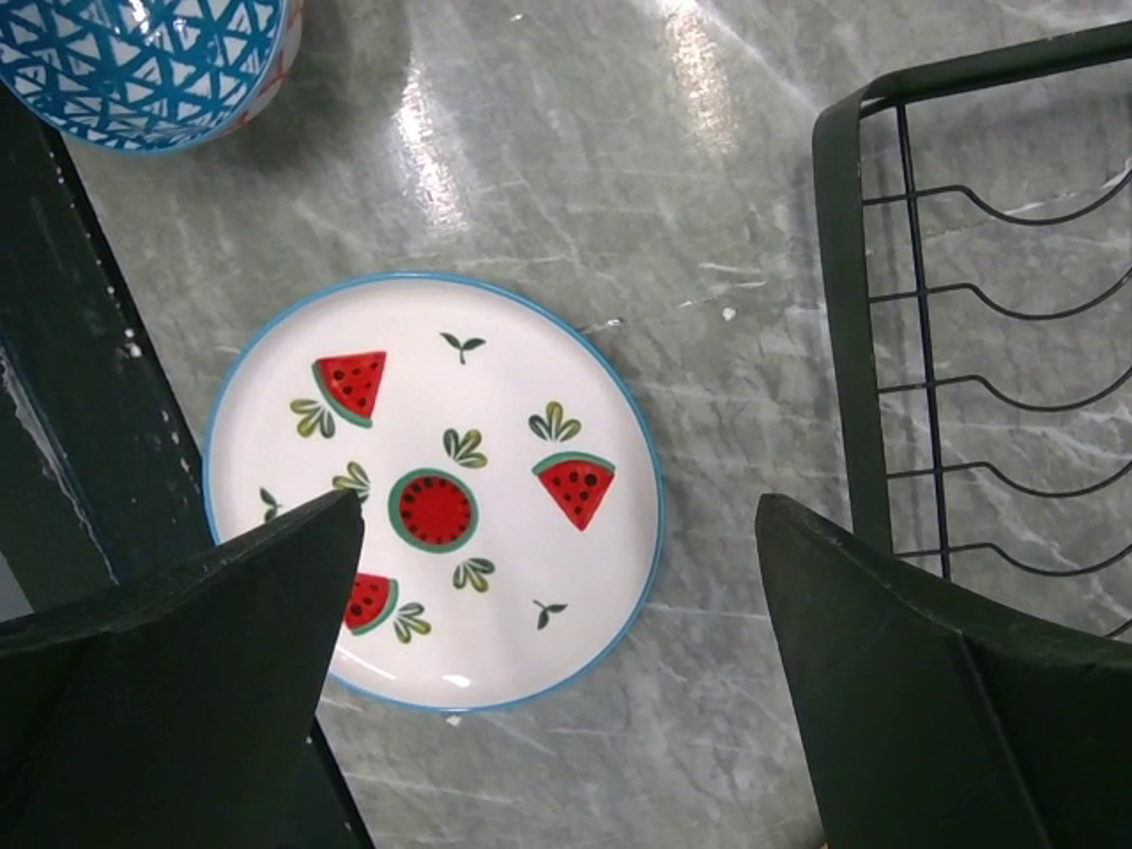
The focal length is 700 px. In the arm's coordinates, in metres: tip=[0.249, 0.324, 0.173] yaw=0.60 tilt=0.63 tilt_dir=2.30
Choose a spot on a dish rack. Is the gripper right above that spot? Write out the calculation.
Dish rack: at (941, 543)
Going straight down, the gripper lands at: (602, 380)
Offset right in the picture ≈ 0.151 m
Offset up in the picture ≈ -0.074 m
Picture right, in the arm's axes = (cos(yaw), sin(yaw)) = (cos(0.60), sin(0.60)) = (0.825, 0.565)
Picture up, in the arm's axes = (-sin(yaw), cos(yaw)) = (-0.565, 0.825)
Move = offset right · picture right + offset up · picture up = 0.151 · (0.825, 0.565) + (-0.074) · (-0.565, 0.825) = (0.166, 0.024) m
Goal = tip + move = (0.249, 0.324) + (0.166, 0.024) = (0.415, 0.348) m
Length of the move = √(0.166² + 0.024²) = 0.168 m
Lined up (within 0.02 m)? 0.168 ≥ 0.02, so no
